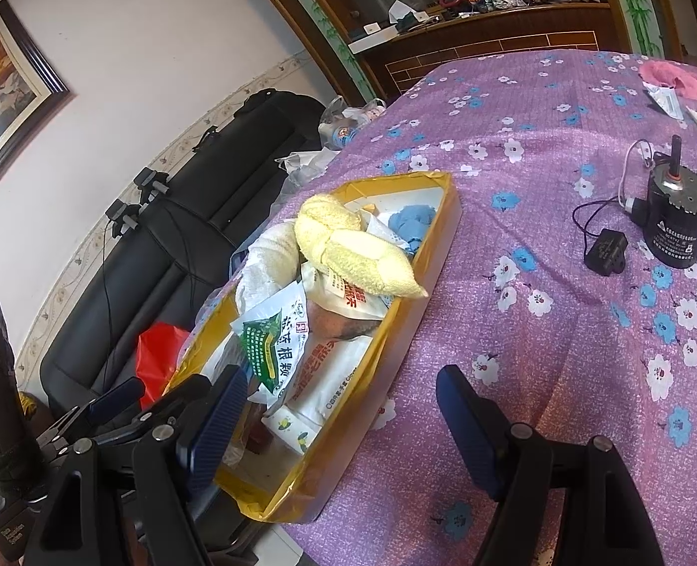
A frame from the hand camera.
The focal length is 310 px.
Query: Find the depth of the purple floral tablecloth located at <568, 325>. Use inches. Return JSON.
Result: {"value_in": 6.2}
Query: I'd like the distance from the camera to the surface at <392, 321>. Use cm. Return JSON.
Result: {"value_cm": 17.5}
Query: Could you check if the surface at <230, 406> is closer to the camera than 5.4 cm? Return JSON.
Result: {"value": false}
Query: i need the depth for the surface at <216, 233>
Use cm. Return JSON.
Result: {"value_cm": 111.1}
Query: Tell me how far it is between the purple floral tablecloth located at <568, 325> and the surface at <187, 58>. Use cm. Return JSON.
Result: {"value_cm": 176.7}
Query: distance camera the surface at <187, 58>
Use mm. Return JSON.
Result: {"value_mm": 1083}
